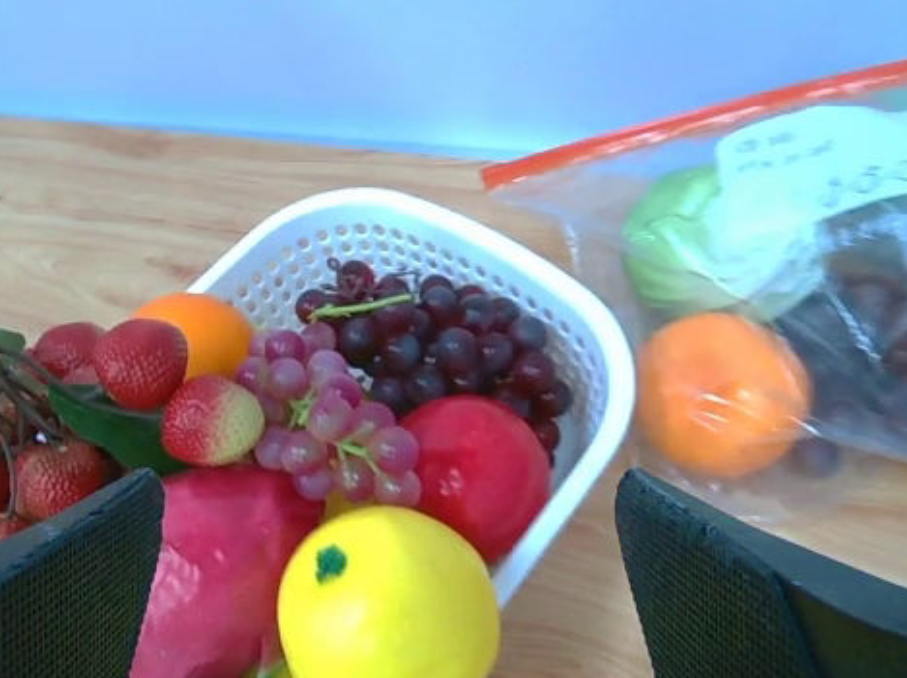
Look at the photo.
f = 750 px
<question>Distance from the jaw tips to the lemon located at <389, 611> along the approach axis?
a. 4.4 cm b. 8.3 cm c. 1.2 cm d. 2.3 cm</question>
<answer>d</answer>
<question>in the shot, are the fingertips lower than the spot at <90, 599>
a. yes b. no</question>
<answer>b</answer>
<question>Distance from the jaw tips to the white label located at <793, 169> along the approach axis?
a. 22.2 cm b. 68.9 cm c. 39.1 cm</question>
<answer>a</answer>
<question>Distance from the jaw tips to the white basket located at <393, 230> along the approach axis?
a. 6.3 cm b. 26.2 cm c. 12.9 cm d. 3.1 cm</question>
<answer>b</answer>
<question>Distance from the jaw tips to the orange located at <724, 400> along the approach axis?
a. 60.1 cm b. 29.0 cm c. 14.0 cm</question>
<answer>c</answer>
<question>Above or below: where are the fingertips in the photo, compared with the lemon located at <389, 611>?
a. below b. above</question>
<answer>b</answer>
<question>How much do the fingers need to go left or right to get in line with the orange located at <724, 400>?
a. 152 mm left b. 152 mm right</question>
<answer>b</answer>
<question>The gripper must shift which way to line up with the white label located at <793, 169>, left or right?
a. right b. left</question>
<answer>a</answer>
